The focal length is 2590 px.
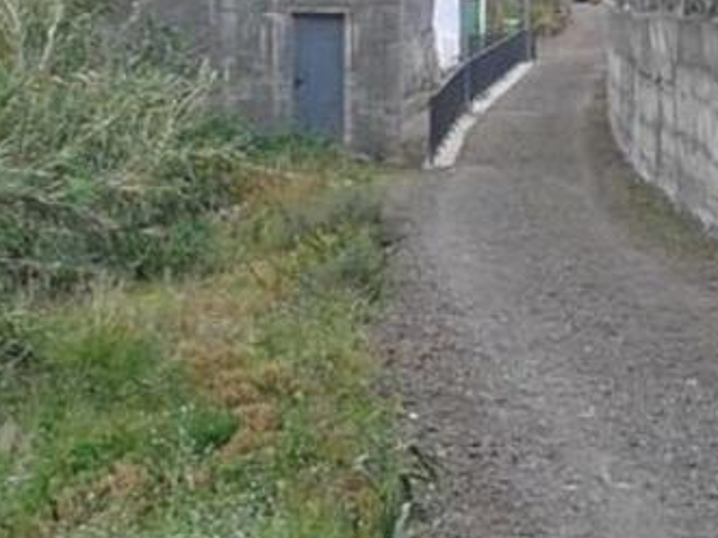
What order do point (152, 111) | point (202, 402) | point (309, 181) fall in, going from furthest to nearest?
point (309, 181) → point (152, 111) → point (202, 402)

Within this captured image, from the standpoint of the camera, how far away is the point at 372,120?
31181 millimetres

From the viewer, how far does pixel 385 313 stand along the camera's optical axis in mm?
16405

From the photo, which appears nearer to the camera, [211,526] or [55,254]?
[211,526]

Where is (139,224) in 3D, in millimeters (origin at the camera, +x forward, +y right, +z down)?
(20323, -1703, -350)

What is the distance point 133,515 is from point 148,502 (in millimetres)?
328

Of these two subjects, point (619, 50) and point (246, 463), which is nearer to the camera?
point (246, 463)

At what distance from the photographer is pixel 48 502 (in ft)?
33.1

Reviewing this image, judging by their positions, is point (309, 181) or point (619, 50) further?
point (619, 50)

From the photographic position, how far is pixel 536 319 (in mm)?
15594

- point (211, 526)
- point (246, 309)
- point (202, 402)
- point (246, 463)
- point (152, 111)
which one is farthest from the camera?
point (152, 111)

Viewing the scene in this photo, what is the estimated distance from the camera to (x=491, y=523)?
9.04 meters

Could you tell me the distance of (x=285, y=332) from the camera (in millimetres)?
14938

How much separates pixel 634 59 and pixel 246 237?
939 centimetres

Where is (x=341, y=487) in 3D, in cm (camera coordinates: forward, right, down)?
(951, -6, 79)

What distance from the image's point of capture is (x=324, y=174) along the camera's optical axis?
28598 mm

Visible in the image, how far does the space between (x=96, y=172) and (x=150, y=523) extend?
7.84 m

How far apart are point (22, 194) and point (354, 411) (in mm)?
2981

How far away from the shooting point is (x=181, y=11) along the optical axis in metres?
30.7

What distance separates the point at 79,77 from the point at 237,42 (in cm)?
1248

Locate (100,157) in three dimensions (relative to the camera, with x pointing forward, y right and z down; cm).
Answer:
(1749, -173, -75)

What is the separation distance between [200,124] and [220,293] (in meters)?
7.58

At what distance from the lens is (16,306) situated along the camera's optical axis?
49.5 ft
